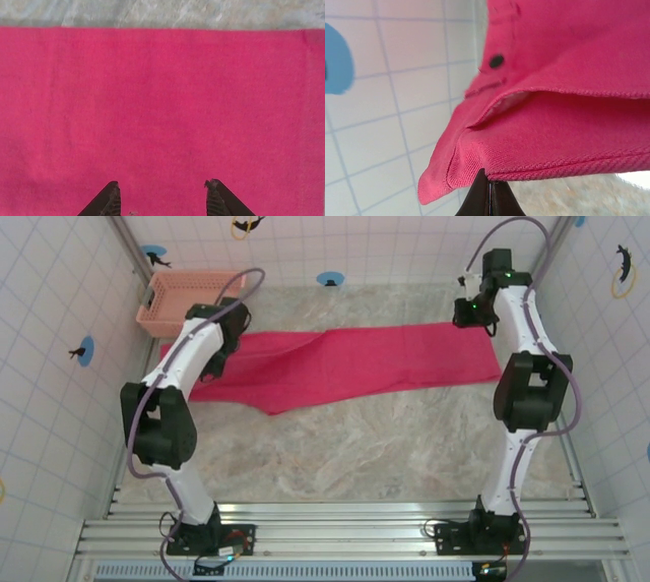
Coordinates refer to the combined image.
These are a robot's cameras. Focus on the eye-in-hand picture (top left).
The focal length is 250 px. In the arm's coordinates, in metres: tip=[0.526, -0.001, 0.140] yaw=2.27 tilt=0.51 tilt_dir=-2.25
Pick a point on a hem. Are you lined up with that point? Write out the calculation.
Hem: at (317, 140)
Spot straight below the gripper: (177, 148)
Error right in the image ≈ 0.121 m
Error up in the image ≈ 0.007 m
Image right, in the arm's axes = (cos(yaw), sin(yaw)) = (cos(2.27), sin(2.27)) = (-0.644, 0.765)
Image up, in the arm's axes = (-sin(yaw), cos(yaw)) = (-0.765, -0.644)
Move = error right * image right + error up * image up = 0.121 * (-0.644, 0.765) + 0.007 * (-0.765, -0.644) = (-0.083, 0.088) m
Goal = tip + move = (0.526, -0.001) + (-0.083, 0.088) = (0.443, 0.087) m
Length of the move = sqrt((-0.083)^2 + 0.088^2) = 0.121 m
Lined up (within 0.02 m)? 0.121 >= 0.02, so no
